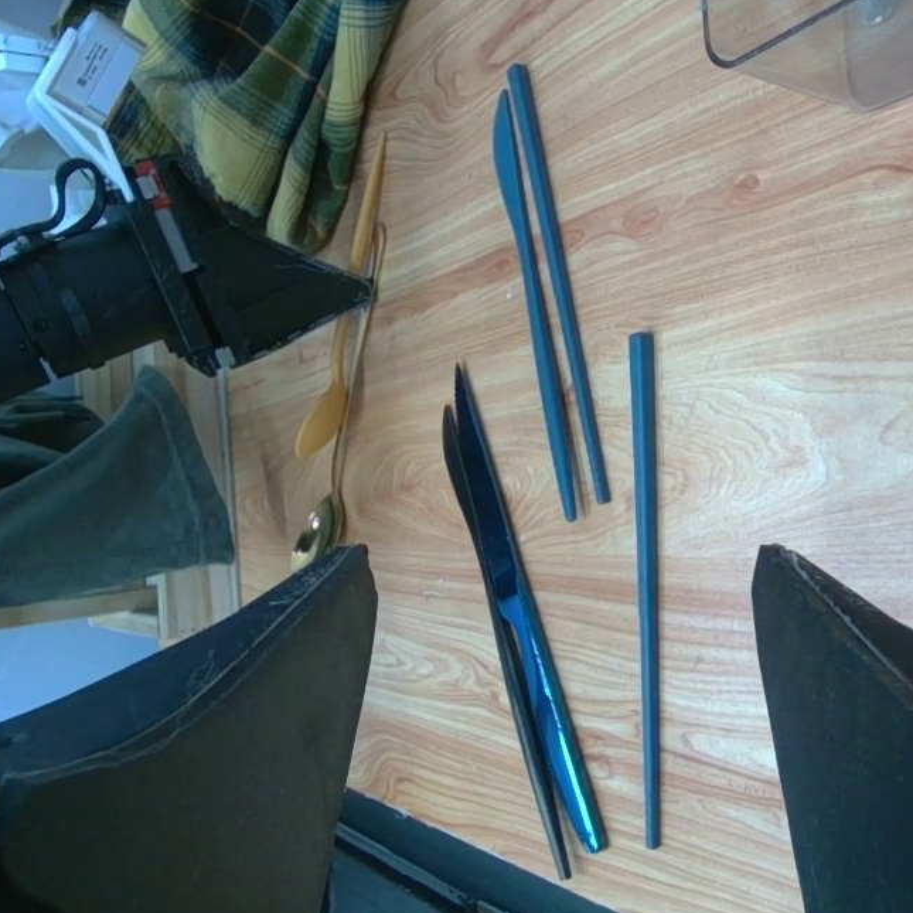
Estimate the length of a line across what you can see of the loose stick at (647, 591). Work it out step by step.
Actual size ≈ 18.8 cm
Edges: (641, 331), (653, 848)
Size in pixels = sqrt((653 - 641)^2 + (848 - 331)^2) = 517 px
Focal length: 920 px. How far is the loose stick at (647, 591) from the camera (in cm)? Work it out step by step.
Depth = focal length * actual size / size in pixels = 920 * 18.8 / 517 = 33.5 cm
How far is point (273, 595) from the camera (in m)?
0.120
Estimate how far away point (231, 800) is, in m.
0.087
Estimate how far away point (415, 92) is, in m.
0.454
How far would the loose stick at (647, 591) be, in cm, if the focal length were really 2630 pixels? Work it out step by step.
Depth = focal length * actual size / size in pixels = 2630 * 18.8 / 517 = 95.6 cm
